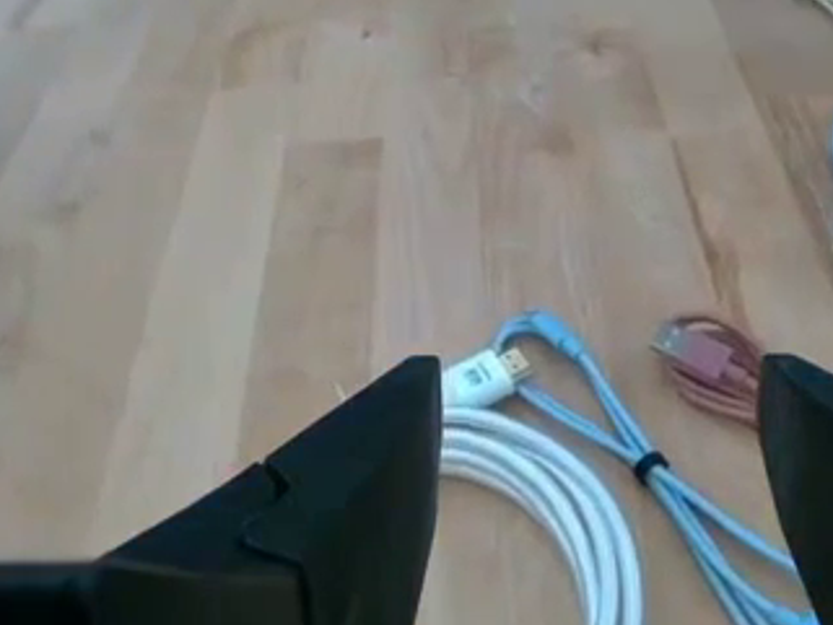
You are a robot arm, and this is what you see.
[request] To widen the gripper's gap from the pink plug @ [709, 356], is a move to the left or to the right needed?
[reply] left
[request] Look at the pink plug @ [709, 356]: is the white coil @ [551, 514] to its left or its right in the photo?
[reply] left
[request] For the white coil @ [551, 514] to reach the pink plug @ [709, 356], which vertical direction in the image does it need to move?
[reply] up
